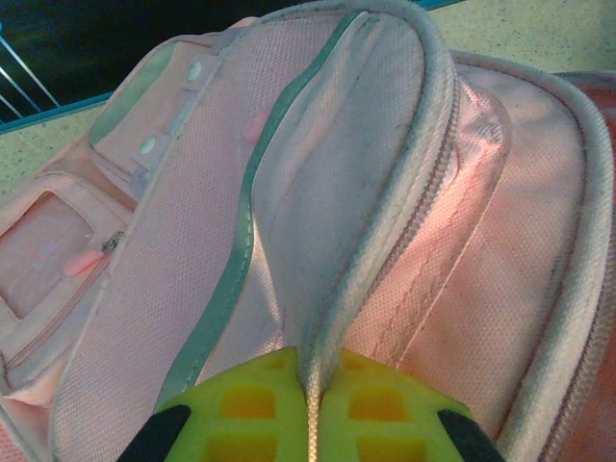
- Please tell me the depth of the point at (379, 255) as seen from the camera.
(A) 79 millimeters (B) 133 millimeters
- (A)
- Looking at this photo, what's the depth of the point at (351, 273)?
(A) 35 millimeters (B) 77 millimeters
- (B)
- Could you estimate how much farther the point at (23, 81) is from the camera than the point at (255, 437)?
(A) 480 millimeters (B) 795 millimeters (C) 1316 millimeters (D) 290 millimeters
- (D)
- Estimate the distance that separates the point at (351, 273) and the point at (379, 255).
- 7 millimeters
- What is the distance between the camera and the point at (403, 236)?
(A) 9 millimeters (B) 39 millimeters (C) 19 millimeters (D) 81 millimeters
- (D)
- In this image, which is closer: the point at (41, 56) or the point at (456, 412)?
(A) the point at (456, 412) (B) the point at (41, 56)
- (A)
